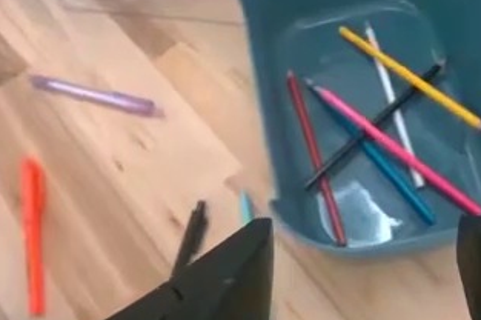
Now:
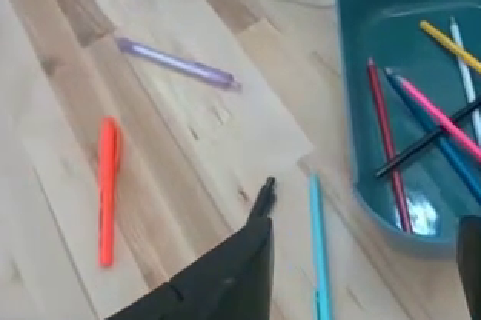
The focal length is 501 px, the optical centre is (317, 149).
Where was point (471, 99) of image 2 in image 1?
[390, 100]
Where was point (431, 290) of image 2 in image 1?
[370, 297]
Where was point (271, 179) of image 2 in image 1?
[201, 202]
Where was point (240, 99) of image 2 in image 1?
[163, 124]
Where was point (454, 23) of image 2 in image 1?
[368, 28]
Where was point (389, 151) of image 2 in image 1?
[316, 161]
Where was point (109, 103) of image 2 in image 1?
[28, 144]
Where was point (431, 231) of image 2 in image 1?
[363, 236]
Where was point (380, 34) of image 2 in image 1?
[297, 45]
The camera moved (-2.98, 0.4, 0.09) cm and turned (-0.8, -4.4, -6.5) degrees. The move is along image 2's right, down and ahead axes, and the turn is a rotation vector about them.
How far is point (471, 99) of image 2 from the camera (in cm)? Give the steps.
Same point in image 1: (390, 100)
Lens distortion: small
With the camera's turn undone = (390, 100) rotated by (0.8, 4.4, 6.5) degrees = (435, 103)
Disparity in x = 435 - 471 = -36 px
Pixels from centre = 435 - 317 = 118 px
Depth = (focal length * move right - pixels from centre * move ahead) / disparity = (501 * (-2.98) - 118 * 0.09) / (-36) = (-1492.98 - 10.62) / (-36) = -1503.6 / (-36) = 41.8 cm
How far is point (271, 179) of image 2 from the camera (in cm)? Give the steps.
Same point in image 1: (201, 202)
Lens distortion: small
With the camera's turn undone = (201, 202) rotated by (0.8, 4.4, 6.5) degrees = (236, 183)
Disparity in x = 236 - 271 = -35 px
Pixels from centre = 236 - 317 = -81 px
Depth = (focal length * move right - pixels from centre * move ahead) / disparity = (501 * (-2.98) - (-81) * 0.09) / (-35) = (-1492.98 - (-7.29)) / (-35) = -1485.69 / (-35) = 42.4 cm
